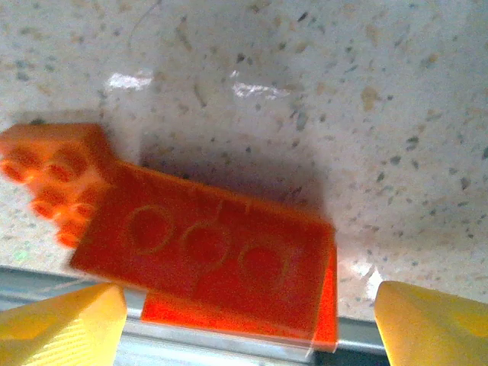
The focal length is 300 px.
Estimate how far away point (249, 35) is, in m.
0.06
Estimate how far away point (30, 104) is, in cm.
8.7
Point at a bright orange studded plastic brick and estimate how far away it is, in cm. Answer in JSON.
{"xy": [231, 262], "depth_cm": 8.0}
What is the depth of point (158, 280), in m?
0.08
